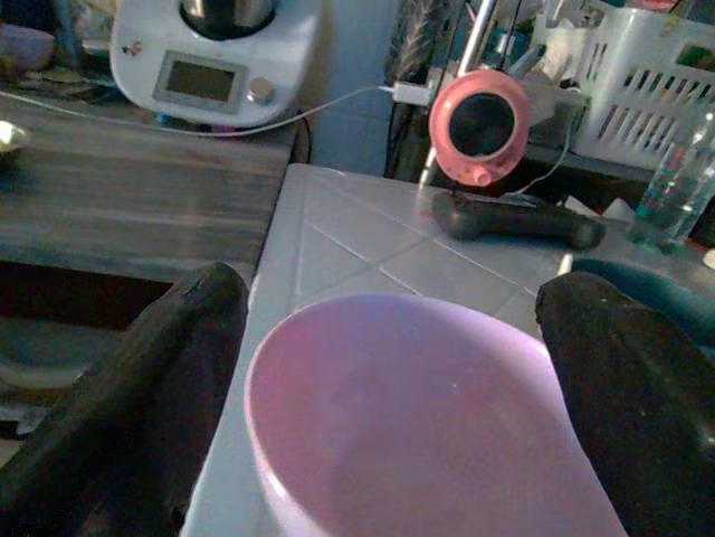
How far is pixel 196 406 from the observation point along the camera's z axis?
0.072 m

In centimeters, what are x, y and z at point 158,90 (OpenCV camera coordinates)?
(-28.0, -24.6, 63.5)

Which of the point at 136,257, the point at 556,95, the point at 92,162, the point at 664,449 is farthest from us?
the point at 556,95

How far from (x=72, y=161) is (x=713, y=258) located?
0.757m

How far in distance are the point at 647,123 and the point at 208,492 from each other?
2.230 ft

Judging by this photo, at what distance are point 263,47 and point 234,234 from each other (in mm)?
404

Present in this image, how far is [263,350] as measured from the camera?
6.27 inches

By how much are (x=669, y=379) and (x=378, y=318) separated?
0.145 meters

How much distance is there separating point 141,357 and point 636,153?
0.721m

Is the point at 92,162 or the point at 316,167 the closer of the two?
the point at 92,162

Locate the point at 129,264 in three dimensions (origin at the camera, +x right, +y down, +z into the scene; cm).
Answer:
(-16.6, 0.0, 32.9)

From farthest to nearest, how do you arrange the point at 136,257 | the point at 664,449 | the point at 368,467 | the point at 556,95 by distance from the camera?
1. the point at 556,95
2. the point at 136,257
3. the point at 368,467
4. the point at 664,449

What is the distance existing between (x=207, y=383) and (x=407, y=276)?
320mm

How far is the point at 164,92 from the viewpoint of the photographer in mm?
636

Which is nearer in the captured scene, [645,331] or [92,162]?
[645,331]

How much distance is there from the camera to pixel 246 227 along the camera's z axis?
1.331 ft

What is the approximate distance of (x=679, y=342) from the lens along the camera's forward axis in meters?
0.067

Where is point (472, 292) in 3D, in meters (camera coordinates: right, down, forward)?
(0.098, 0.024, 0.387)

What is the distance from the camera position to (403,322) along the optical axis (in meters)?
0.204

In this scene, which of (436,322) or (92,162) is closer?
(436,322)

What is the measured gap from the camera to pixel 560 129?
0.626m

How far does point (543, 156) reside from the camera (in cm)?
63.3

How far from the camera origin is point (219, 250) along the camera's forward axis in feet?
1.184
